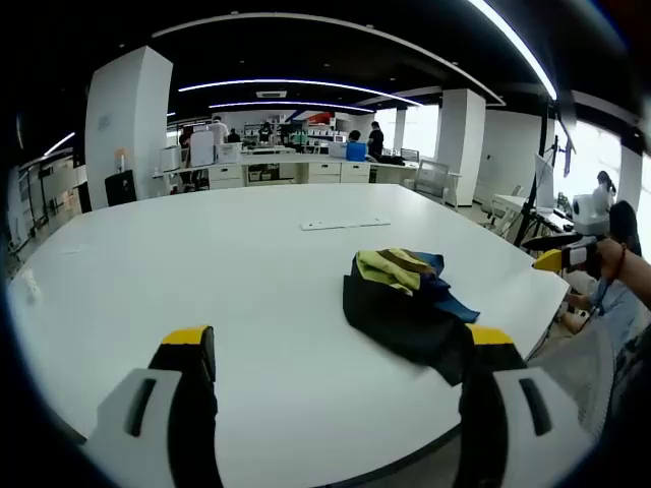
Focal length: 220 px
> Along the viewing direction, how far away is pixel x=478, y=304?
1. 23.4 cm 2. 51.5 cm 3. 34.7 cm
3
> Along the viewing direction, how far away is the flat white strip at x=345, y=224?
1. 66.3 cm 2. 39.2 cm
1
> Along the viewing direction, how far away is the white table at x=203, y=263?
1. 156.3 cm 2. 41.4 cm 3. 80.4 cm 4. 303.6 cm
2
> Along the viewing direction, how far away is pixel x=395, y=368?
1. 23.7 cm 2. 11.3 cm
1
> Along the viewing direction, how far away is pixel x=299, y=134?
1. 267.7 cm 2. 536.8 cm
2
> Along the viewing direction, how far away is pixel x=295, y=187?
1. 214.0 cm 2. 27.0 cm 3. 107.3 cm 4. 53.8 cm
3
